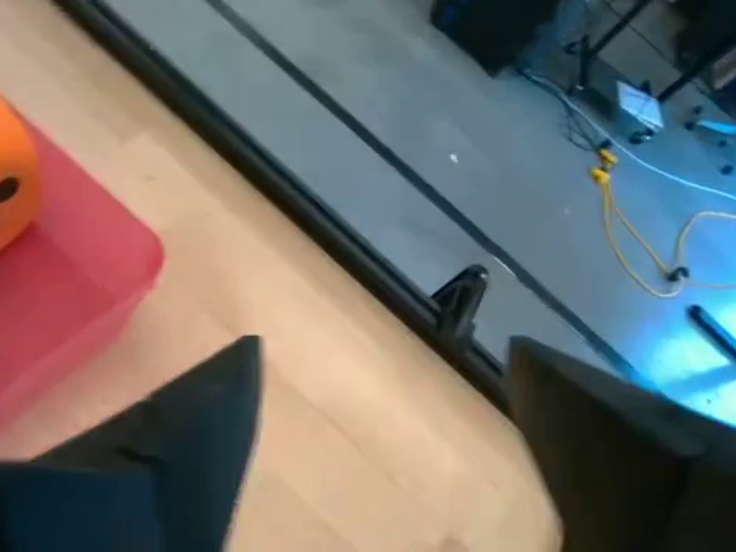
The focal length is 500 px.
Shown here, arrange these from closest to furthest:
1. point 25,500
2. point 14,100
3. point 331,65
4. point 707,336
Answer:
point 25,500, point 14,100, point 331,65, point 707,336

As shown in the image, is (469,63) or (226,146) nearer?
(226,146)

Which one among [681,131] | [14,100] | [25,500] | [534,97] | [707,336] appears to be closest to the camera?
[25,500]

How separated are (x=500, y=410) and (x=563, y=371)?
11.70 inches

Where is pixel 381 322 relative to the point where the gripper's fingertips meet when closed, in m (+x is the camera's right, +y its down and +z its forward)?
(0.004, 0.015, 0.244)

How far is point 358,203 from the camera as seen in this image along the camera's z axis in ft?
5.372

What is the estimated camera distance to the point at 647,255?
8.011 feet

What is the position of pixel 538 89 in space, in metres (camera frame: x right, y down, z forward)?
(0.931, -1.020, 2.766)

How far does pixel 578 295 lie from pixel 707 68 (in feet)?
9.468

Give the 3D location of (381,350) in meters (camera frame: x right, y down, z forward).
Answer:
(0.008, 0.051, 0.342)

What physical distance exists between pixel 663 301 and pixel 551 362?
8.433 feet

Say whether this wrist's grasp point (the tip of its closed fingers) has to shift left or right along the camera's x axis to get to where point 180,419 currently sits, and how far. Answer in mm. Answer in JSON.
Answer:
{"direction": "left", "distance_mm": 31}

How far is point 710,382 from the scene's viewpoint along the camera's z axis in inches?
85.29

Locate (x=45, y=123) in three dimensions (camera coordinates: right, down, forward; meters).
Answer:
(-0.204, -0.096, 0.302)

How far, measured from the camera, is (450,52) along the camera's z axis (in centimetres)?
246.3

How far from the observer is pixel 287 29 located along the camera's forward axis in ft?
6.261

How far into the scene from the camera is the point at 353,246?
1.186 ft

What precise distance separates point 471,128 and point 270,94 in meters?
0.956

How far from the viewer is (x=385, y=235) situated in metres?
1.625

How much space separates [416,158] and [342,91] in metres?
0.381

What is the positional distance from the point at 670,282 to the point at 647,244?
209 millimetres

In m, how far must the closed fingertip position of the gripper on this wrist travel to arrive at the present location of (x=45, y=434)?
0.203

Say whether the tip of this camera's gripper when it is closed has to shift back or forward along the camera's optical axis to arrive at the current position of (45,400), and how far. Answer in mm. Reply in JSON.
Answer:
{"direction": "forward", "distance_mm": 122}

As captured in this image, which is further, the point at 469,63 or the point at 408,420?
the point at 469,63

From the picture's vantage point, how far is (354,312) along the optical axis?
34.7cm

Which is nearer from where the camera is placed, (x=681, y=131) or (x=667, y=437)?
(x=667, y=437)

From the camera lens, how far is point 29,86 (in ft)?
1.015
